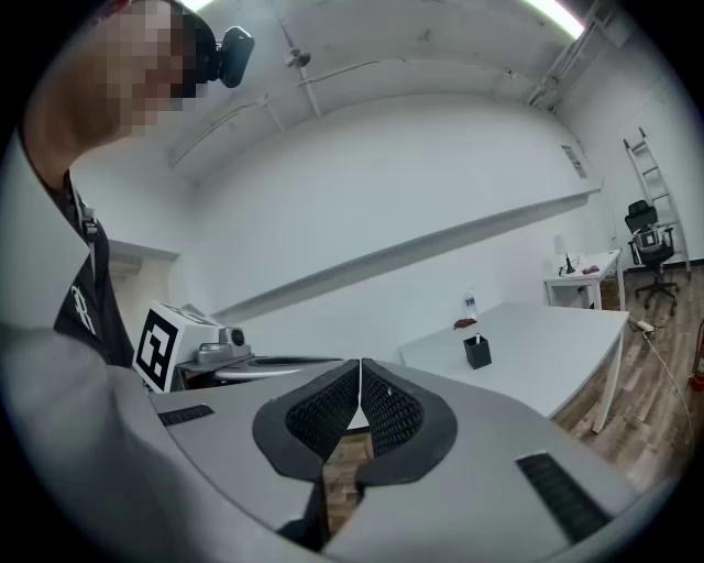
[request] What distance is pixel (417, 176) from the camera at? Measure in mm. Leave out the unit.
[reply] 992
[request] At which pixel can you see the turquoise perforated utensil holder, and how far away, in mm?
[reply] Not in the image
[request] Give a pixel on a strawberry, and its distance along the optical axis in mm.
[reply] No strawberry visible
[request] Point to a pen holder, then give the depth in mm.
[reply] (476, 352), 545 millimeters
